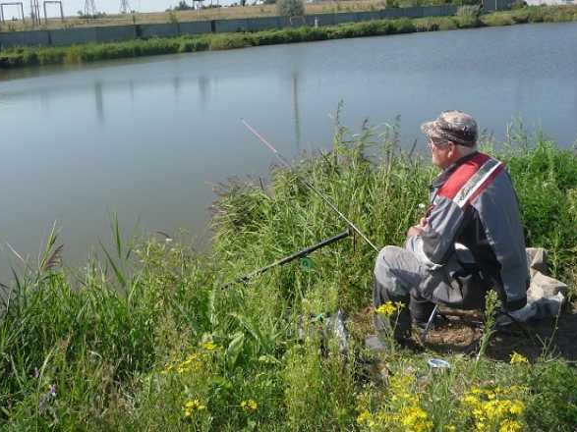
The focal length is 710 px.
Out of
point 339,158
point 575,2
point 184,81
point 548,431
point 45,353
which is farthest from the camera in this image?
point 575,2

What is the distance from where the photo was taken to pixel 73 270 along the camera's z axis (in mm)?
4114

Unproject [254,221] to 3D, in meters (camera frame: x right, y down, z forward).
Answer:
(-0.24, 0.04, 4.91)

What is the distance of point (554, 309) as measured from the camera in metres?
3.25

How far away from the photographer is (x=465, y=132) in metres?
2.82

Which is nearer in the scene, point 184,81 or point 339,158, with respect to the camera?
point 339,158

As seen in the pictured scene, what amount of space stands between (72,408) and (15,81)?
17390 mm

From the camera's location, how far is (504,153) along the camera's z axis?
17.9ft

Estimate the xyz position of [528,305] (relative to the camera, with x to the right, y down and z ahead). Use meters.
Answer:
(1.10, 0.41, 3.23)

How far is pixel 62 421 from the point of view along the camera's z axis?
2.38 metres

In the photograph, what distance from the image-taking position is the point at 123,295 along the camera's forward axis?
3868 mm

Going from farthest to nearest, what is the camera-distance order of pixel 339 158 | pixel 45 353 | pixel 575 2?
1. pixel 575 2
2. pixel 339 158
3. pixel 45 353

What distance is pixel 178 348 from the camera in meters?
2.52

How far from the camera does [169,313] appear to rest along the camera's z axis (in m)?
2.81

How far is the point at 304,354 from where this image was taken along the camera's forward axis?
2.78 metres

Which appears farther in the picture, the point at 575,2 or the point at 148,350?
the point at 575,2

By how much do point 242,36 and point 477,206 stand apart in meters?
27.3

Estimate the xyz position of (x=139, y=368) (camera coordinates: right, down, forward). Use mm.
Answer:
(-628, 642, 2975)

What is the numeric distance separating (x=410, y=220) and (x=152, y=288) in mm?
1642

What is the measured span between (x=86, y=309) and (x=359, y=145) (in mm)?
2344

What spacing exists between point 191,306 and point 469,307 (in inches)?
49.9

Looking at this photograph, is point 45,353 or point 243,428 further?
point 45,353

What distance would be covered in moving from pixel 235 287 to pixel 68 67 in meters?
20.6
